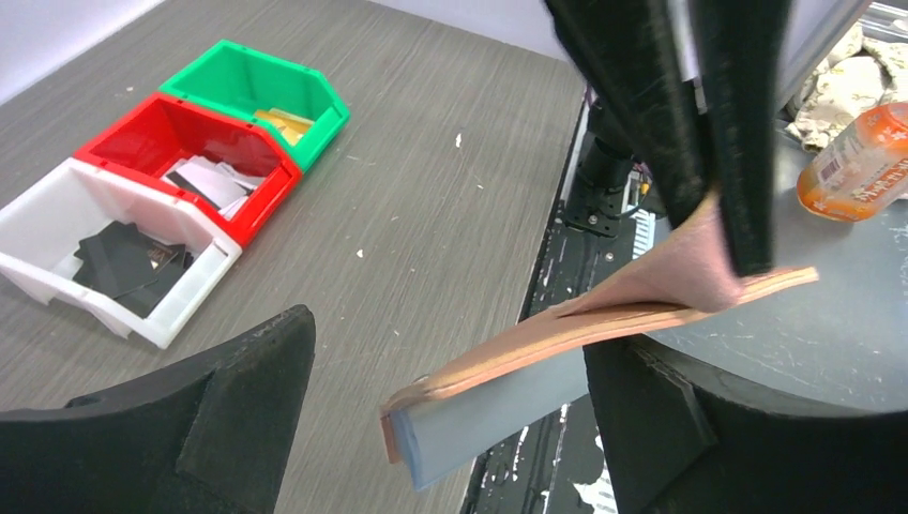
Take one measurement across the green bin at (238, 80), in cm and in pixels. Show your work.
Real size ≈ 18.8 cm
Opposite edges: (198, 57), (336, 135)
Size in the image = √((336 − 198)² + (135 − 57)²) = 159 px
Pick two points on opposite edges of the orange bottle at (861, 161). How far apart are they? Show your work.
Real size ≈ 11.0 cm
Opposite edges: (838, 136), (896, 199)
Size in the image = √((896 − 838)² + (199 − 136)²) = 86 px
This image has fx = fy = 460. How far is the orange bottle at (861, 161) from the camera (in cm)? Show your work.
Depth = focal length × real size ÷ size in the image = 460 × 11.0 ÷ 86 = 58.8 cm
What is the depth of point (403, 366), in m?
0.455
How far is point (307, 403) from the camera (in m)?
0.424
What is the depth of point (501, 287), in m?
0.524
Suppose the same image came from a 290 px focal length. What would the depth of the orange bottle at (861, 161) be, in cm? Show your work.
Depth = focal length × real size ÷ size in the image = 290 × 11.0 ÷ 86 = 37.1 cm
